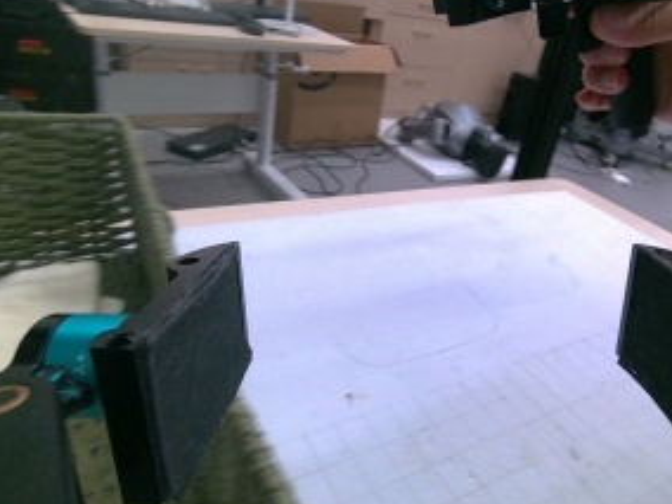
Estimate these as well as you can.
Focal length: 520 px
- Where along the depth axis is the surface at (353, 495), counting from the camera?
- 27.5cm
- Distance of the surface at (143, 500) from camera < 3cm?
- no
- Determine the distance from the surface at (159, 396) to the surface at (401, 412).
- 27.9cm
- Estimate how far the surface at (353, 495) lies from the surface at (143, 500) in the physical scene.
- 22.7cm
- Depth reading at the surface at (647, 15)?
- 24.4cm
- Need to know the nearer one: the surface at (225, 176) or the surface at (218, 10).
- the surface at (218, 10)
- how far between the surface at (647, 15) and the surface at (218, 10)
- 169.8cm
